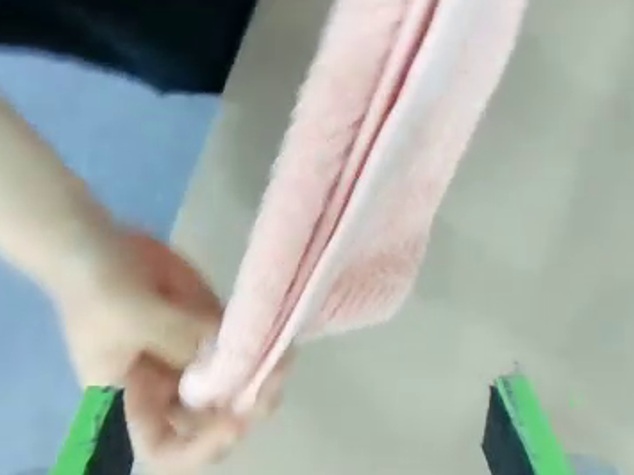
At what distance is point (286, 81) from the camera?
662 millimetres

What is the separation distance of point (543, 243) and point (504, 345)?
0.105 m

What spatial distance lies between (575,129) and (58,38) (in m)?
0.490

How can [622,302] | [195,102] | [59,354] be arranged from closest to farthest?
[622,302] → [195,102] → [59,354]

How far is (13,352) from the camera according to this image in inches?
78.83

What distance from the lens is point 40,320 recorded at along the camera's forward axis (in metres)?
1.947

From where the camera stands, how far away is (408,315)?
24.94 inches

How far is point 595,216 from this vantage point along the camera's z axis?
0.568 m

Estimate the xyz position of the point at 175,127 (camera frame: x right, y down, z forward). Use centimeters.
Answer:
(-38.6, -30.0, 172.9)

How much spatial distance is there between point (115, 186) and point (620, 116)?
152.7 cm

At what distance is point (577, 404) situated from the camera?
22.90 inches

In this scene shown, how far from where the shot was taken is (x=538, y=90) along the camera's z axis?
57.8cm

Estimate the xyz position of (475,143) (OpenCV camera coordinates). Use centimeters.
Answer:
(15.2, -8.9, 60.1)

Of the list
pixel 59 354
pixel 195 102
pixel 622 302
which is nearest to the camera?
pixel 622 302

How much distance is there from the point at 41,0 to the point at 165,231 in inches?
51.38

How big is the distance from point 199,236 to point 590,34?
45.9 centimetres

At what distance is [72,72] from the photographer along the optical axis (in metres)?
1.844

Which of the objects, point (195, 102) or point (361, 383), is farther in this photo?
point (195, 102)

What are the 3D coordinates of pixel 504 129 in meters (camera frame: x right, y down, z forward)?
(0.178, -0.102, 0.592)

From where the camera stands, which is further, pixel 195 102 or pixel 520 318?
pixel 195 102

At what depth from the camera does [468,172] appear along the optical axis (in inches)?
23.80

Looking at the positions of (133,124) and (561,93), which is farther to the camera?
(133,124)

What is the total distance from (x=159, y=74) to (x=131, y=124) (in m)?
1.160
